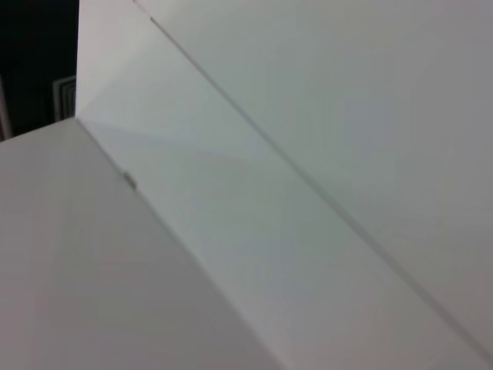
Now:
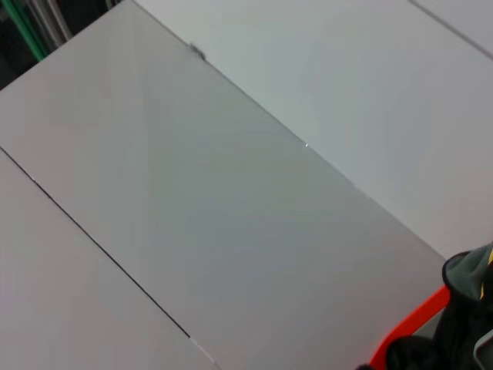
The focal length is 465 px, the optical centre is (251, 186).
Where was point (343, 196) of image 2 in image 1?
[243, 352]
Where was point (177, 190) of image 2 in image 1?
[71, 319]
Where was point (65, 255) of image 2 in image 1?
out of view
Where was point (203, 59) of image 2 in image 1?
[134, 189]
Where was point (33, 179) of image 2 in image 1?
out of view
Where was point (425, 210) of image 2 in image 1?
out of view
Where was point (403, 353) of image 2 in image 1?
out of view
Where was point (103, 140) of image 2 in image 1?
[5, 250]
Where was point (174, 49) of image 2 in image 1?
[107, 174]
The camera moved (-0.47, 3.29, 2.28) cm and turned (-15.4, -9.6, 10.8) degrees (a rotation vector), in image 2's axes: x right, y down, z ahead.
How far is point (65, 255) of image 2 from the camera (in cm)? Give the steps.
In image 1: out of view, so can't triangulate
Estimated depth ≈ 80.9 cm
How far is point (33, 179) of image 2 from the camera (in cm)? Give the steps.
In image 1: out of view, so can't triangulate
Estimated depth ≈ 86.9 cm
